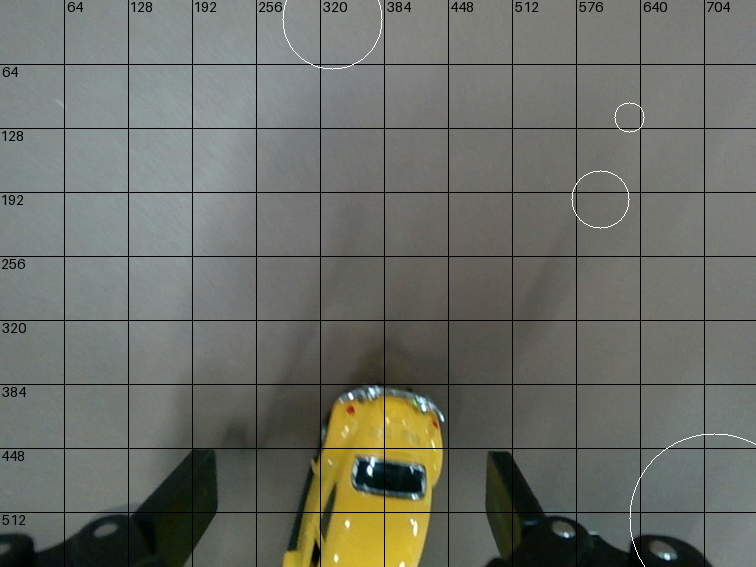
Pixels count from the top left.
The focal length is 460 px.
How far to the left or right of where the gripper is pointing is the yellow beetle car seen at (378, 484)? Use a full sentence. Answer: Measured sideways from the fingers, the position of the yellow beetle car seen at (378, 484) is 0.4 inches to the right.
